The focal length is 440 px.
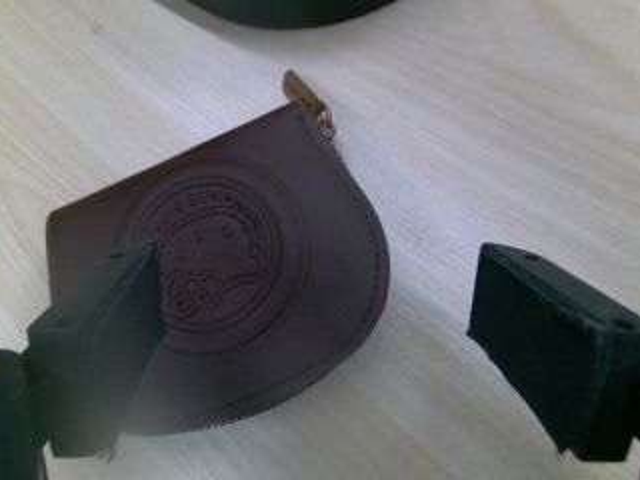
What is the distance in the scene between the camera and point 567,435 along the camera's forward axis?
75mm

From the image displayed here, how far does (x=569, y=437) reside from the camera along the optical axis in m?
0.075

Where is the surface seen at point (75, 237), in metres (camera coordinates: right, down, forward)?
(-0.083, -0.001, 0.140)

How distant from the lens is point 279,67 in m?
0.172

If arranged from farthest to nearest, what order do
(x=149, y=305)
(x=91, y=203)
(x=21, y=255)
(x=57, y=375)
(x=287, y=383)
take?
(x=21, y=255) > (x=91, y=203) > (x=287, y=383) > (x=149, y=305) > (x=57, y=375)

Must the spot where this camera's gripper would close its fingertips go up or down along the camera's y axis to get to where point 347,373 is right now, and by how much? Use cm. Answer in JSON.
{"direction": "down", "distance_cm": 3.8}

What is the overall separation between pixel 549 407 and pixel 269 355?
71 millimetres

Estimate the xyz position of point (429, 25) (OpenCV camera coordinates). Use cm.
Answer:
(4.1, -8.1, 16.8)

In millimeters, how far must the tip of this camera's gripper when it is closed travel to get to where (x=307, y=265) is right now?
17

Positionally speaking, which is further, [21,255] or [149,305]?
[21,255]

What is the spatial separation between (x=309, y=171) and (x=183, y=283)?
0.053m

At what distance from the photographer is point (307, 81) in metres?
0.170

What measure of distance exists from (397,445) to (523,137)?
0.365ft

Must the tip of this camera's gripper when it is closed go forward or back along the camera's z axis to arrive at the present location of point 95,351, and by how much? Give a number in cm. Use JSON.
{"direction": "back", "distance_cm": 4.9}

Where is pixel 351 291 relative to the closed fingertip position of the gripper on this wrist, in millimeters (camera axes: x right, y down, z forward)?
(11, 8, 14)

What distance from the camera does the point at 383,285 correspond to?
127mm

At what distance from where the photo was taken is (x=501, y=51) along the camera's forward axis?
0.533ft

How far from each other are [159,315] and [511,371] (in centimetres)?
7.4

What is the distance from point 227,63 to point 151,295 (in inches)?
4.80

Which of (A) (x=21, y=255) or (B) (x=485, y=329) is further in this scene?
(A) (x=21, y=255)

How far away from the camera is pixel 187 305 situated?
0.426 feet

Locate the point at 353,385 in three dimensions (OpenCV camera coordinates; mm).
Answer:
(11, 48, 147)

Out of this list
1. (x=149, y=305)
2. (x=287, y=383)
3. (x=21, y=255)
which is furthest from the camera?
(x=21, y=255)

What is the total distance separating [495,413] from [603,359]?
82 mm

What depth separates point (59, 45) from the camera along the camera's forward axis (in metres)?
0.190

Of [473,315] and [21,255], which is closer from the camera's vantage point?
[473,315]

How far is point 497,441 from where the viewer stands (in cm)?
13.9
